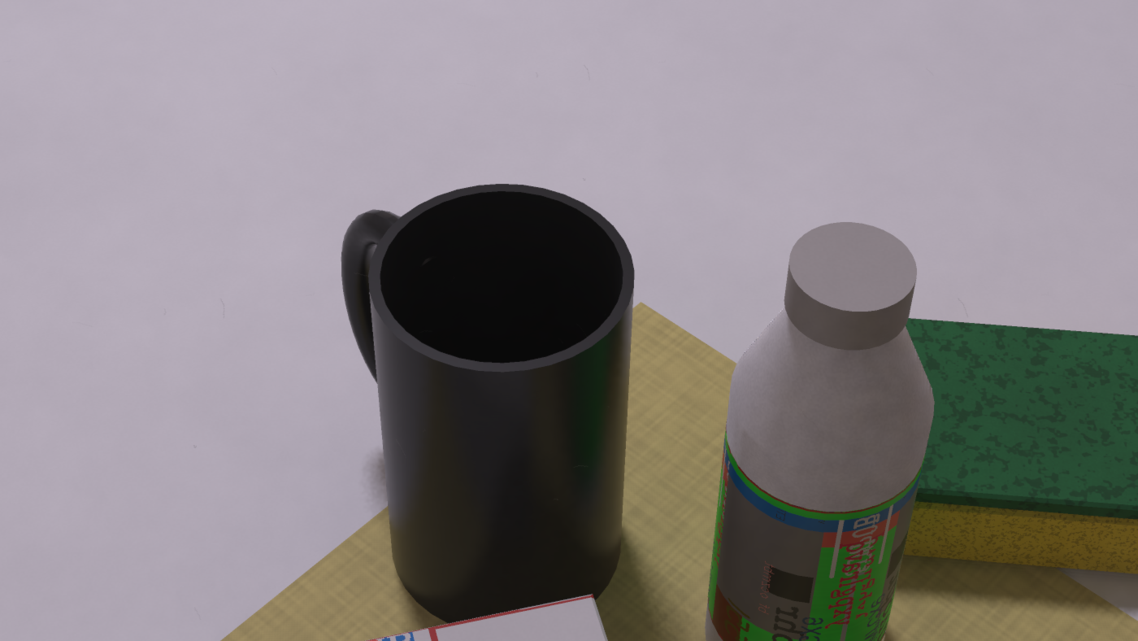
1. The mug near x=497, y=434 nearer to the lens than the spot at x=1084, y=569?
Yep
2. distance from camera to the bottle near x=823, y=449? Answer in a sentence.
Seen from the camera, the bottle near x=823, y=449 lies at a depth of 47.9 cm.
3. What's the camera's distance to the spot at x=831, y=561? Answer in a sentence.
From the viewpoint of this photo, the spot at x=831, y=561 is 50.7 cm away.
